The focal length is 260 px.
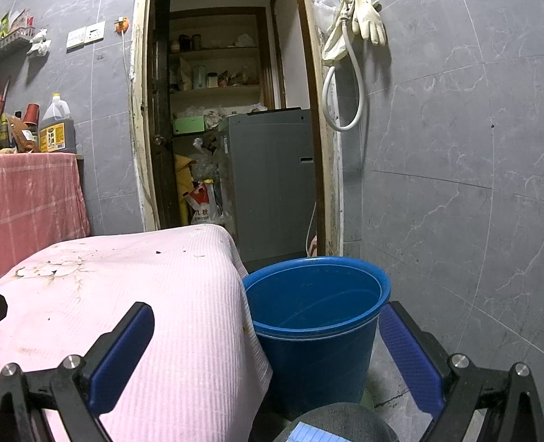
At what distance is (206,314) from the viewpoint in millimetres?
245

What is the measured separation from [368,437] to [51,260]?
55.7 centimetres

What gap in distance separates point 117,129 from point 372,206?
99.1 centimetres

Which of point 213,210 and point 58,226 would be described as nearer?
point 58,226

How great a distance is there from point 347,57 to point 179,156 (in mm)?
1316

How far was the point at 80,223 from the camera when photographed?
70.0 centimetres

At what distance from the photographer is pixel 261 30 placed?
1865 mm

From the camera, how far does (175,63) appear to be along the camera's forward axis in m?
1.83

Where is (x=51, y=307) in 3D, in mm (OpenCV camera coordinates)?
(-254, 97, 209)

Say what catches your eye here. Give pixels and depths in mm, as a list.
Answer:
- blue bucket (317, 301): 551 mm

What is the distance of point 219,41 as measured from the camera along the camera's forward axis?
74.55 inches

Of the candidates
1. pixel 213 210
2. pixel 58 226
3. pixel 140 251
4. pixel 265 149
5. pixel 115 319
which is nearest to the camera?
pixel 115 319

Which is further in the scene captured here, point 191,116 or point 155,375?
point 191,116

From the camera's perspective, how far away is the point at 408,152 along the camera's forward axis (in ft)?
2.38

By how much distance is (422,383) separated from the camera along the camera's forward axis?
63mm

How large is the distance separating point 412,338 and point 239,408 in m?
0.18

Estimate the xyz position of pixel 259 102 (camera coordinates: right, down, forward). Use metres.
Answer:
(-0.102, -1.023, 2.106)

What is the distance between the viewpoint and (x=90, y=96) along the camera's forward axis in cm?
71.2
